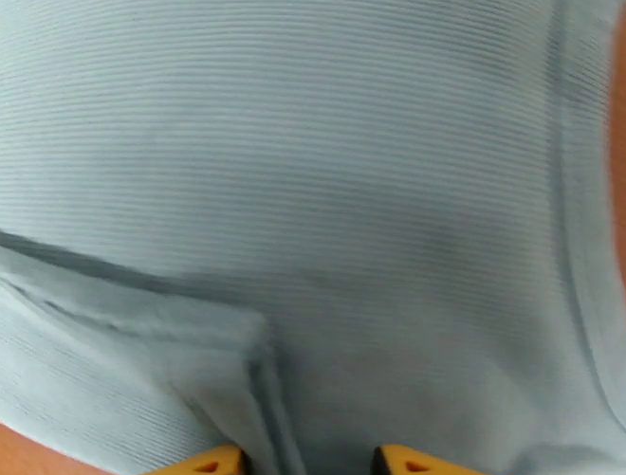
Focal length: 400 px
I'd like the distance from the camera to the surface at (31, 368).
A. 86 mm B. 144 mm C. 241 mm
A. 86 mm
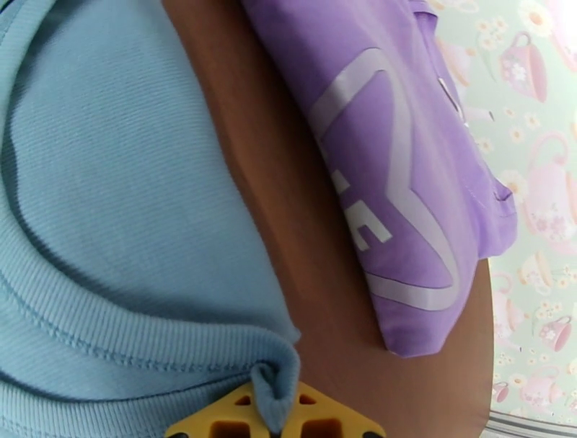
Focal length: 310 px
I'd like the distance from the camera to the surface at (477, 203).
A. 172 mm B. 610 mm C. 92 mm D. 324 mm
A. 172 mm
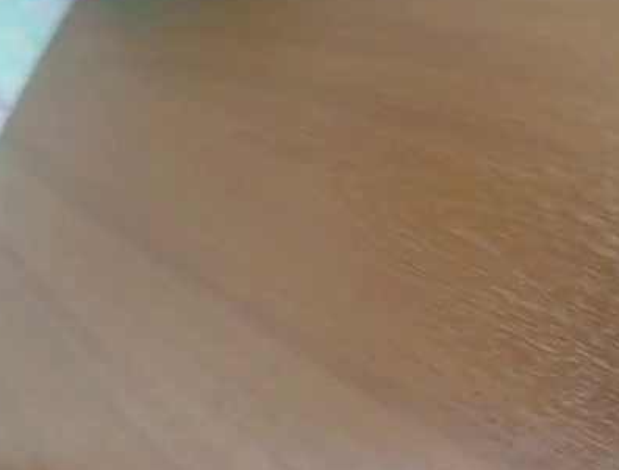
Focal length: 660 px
I'd like the distance from the camera to the surface at (474, 94).
A. 517 mm B. 1064 mm C. 251 mm
C. 251 mm
